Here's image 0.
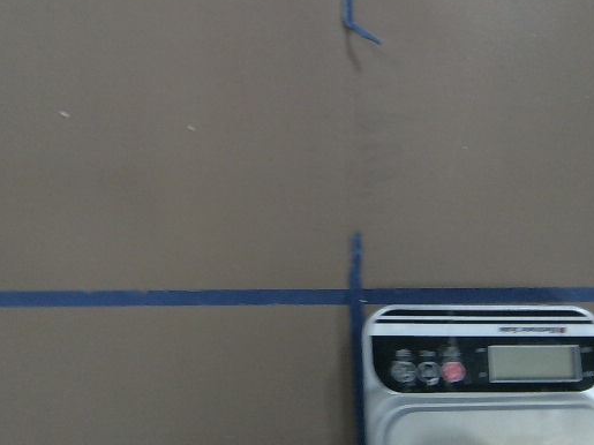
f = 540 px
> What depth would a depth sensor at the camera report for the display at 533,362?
31.9 cm
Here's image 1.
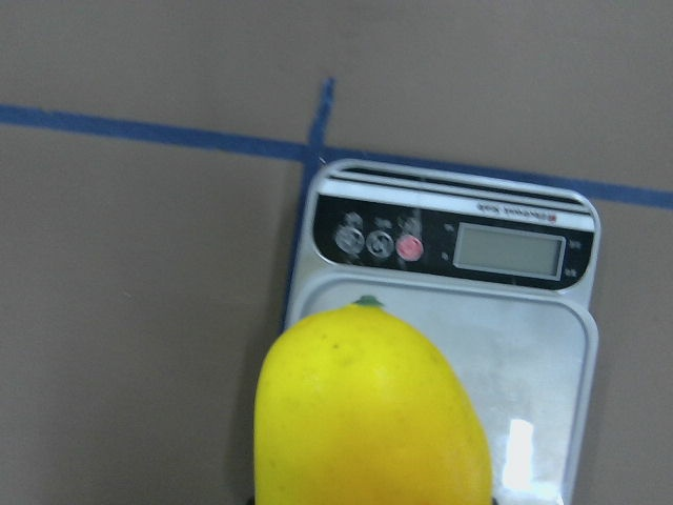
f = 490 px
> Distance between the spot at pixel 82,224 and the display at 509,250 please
20.8 cm
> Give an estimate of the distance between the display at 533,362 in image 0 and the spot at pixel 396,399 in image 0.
8.5 cm
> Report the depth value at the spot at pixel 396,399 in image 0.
31.0 cm
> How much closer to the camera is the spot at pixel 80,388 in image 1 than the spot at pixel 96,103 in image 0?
9.2 cm
